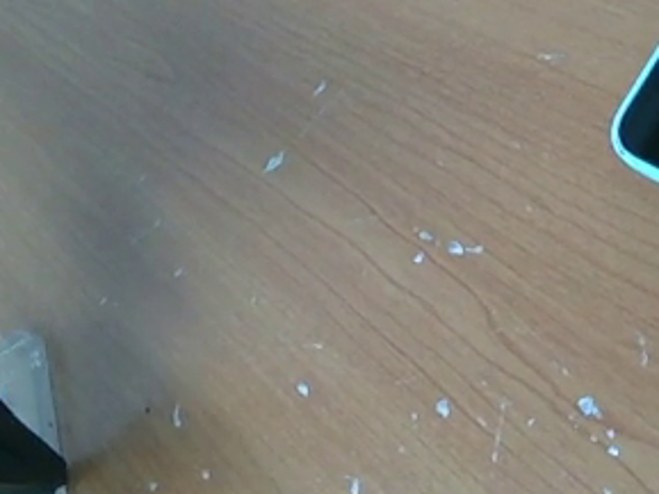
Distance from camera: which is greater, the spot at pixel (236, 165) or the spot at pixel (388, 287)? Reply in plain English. Of the spot at pixel (236, 165) and the spot at pixel (388, 287), the one farther from the camera is the spot at pixel (236, 165).
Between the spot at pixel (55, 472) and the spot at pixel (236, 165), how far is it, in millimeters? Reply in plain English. The Euclidean distance from the spot at pixel (236, 165) to the spot at pixel (55, 472) measures 164 mm.
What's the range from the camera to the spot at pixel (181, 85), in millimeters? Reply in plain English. From the viewpoint of this photo, the spot at pixel (181, 85) is 476 mm away.
